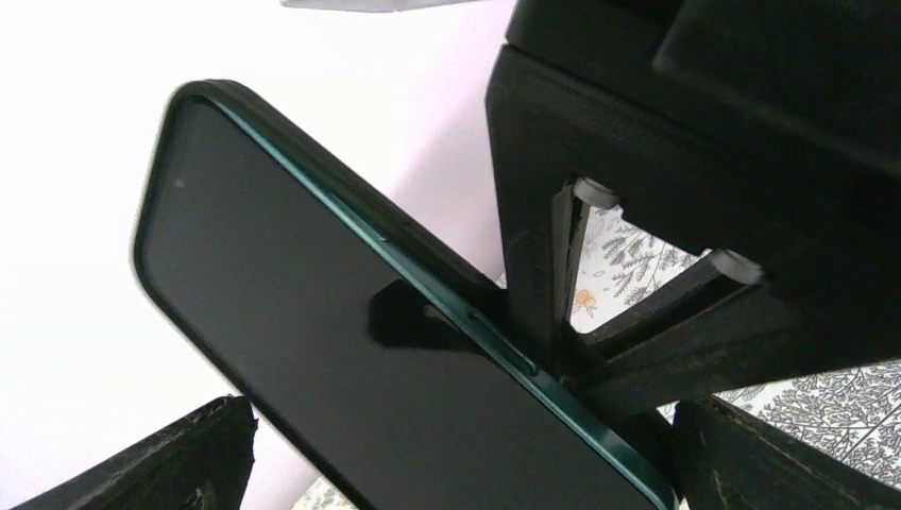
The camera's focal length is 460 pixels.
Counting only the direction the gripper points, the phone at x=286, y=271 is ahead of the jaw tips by 0.027 m.
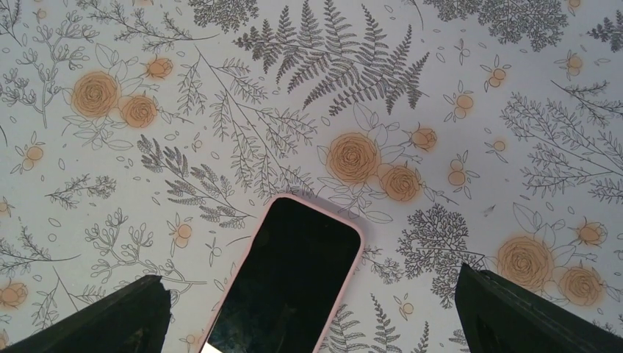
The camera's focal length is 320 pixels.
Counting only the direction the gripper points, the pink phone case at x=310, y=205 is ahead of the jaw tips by 0.124 m.
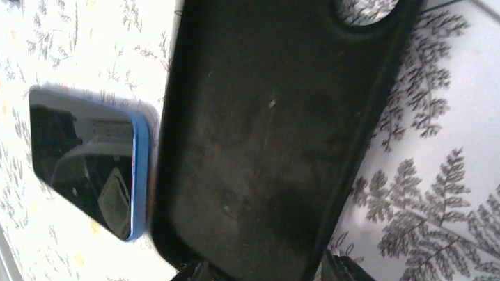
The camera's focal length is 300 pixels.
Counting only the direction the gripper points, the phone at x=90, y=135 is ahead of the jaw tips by 0.091 m.
